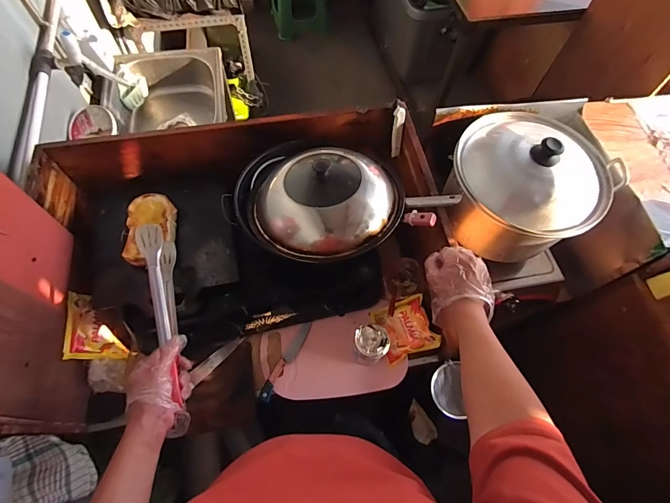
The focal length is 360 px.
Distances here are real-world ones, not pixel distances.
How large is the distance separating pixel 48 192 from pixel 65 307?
0.813 ft

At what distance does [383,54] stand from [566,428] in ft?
7.848

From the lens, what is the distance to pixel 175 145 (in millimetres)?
818

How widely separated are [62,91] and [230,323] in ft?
2.878

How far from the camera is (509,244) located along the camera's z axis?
2.602 ft

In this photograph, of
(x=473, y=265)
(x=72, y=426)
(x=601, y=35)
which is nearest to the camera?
(x=473, y=265)

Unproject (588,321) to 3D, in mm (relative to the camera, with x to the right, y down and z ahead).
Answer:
(735, 203, 1042)

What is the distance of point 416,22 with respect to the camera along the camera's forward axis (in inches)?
79.16

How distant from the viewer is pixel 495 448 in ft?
1.244

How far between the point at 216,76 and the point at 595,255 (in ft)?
4.255

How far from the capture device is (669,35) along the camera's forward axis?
3.943ft

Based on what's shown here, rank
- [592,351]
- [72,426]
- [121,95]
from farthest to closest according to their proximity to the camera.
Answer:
[121,95] > [592,351] > [72,426]

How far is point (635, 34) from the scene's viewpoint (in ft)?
4.337

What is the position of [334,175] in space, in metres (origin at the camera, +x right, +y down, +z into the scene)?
(-0.002, -0.152, 0.716)

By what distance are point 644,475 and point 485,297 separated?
0.760 meters

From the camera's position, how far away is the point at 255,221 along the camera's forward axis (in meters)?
0.752

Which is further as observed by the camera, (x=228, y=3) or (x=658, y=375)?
(x=228, y=3)

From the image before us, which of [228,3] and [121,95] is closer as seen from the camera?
[121,95]

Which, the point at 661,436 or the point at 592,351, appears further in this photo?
the point at 592,351

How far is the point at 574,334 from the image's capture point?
1.080m

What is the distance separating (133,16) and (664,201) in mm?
2016

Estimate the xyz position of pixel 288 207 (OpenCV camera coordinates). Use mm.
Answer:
(-99, -93, 763)

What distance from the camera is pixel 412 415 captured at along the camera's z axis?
40.71 inches
